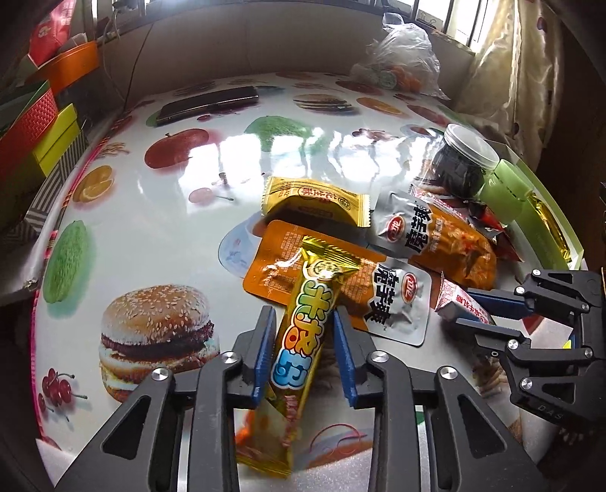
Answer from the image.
**I need the actual distance from the point at <417, 92> to the point at <425, 312>, not the on-screen one. Reply in plain English.**
55.7 centimetres

**I need the actual distance from the point at <257, 371> to the point at <317, 58>, not the on-screen one. Reply in plain English.**
62.9 centimetres

**I need the actual distance from the point at <360, 212> to the point at <193, 152>, not the on-screen one. Reply in plain English.**
18.6 centimetres

**Guess how far the point at <193, 152> is from the lens. Reply in plain English.**
Approximately 21.6 centimetres.

**Which is at less depth: the point at <257, 371> or the point at <377, 201>? Reply in plain English.**
Going with the point at <257, 371>.

**What's nearer the camera in this picture, the point at <425, 312> or the point at <317, 58>? Reply in plain English.**
The point at <425, 312>, by the look of it.

